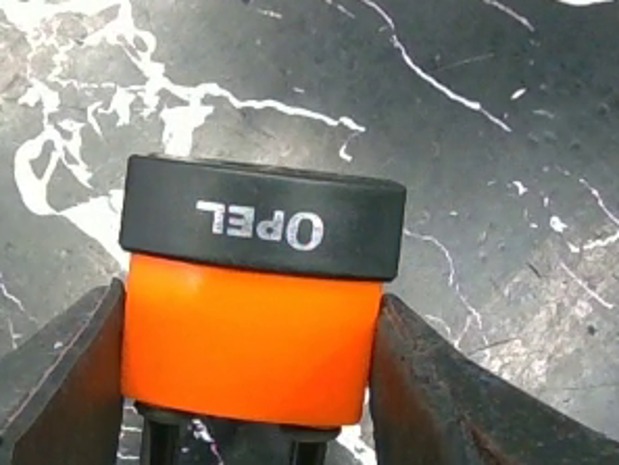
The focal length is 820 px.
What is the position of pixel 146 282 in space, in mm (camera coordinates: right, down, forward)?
(-26, 8, 130)

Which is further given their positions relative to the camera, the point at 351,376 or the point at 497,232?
the point at 497,232

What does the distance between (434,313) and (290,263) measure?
0.303 feet

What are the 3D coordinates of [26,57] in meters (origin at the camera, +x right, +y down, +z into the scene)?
(-0.076, -0.047, 0.212)

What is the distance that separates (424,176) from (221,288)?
100 mm

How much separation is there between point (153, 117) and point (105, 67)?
1.9 centimetres

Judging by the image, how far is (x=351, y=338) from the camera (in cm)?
13.2

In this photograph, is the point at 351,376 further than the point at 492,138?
No

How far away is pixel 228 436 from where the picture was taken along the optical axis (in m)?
0.201

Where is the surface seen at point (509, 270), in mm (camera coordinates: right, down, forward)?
(51, 10, 213)

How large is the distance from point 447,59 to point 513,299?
0.215 feet

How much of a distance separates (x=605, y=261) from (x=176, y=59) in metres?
0.124

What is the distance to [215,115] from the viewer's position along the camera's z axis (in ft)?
0.700

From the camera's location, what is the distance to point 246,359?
130 millimetres

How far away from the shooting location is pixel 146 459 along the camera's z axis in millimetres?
145

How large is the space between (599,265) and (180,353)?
128mm

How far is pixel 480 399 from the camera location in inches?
3.79

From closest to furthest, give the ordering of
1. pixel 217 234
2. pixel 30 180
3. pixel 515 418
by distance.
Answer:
pixel 515 418, pixel 217 234, pixel 30 180

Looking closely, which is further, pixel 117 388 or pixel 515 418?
pixel 117 388

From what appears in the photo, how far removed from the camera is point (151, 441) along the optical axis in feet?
0.473

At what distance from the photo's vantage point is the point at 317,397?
0.435 feet

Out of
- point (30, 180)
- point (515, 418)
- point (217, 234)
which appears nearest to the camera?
point (515, 418)

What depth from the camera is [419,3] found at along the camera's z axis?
22.3cm
